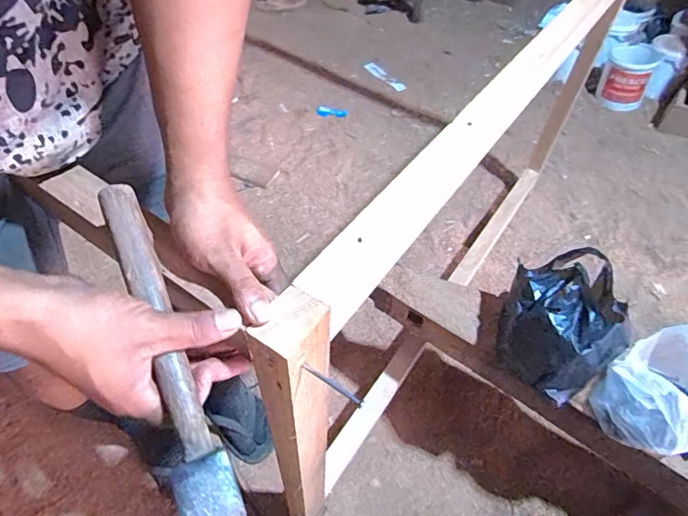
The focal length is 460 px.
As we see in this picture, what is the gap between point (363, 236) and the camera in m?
0.420

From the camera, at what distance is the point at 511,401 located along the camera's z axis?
1018 millimetres

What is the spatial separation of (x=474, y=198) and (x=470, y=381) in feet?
2.146

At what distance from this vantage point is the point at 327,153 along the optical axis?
65.00 inches

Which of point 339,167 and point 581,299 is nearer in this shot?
point 581,299

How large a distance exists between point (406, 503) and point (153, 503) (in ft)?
1.651

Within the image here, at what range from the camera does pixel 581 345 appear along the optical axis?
62.2cm

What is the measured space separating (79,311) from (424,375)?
2.982 feet

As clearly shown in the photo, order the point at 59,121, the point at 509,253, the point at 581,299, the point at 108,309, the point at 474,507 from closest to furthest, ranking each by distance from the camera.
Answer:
the point at 108,309
the point at 59,121
the point at 581,299
the point at 474,507
the point at 509,253

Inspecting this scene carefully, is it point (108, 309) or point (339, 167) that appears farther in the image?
point (339, 167)

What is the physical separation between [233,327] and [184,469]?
99 millimetres

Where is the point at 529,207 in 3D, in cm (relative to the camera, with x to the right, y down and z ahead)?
(60.0, -16.4, 149.2)

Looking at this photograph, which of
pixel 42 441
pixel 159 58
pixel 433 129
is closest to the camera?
pixel 159 58

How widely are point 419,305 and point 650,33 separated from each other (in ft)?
6.056

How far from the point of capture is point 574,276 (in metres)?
0.664

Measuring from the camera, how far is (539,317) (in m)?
0.658

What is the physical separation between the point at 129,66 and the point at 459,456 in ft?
2.969

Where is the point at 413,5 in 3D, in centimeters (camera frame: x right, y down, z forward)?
(34.0, -124.1, 228.0)

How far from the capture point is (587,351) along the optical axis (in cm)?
62.0

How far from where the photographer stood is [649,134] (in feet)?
5.719

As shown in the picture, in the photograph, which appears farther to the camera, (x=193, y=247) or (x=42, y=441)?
(x=42, y=441)

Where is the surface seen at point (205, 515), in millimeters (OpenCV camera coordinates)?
(-86, 159, 287)

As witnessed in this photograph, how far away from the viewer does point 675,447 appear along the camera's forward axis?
595 mm
